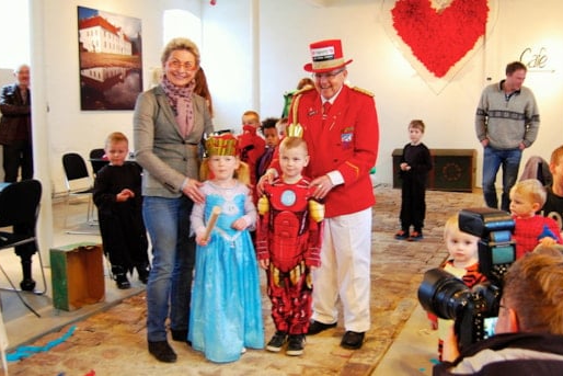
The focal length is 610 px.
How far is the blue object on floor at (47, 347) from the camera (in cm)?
340.4
